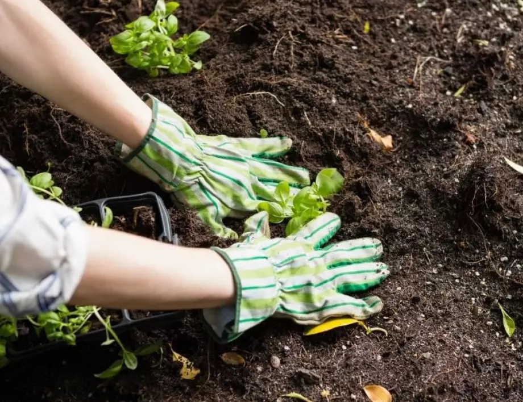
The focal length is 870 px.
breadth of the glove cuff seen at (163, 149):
9.9 cm
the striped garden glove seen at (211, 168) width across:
9.9 cm
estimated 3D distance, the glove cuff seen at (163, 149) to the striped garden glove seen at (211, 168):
6.8 cm
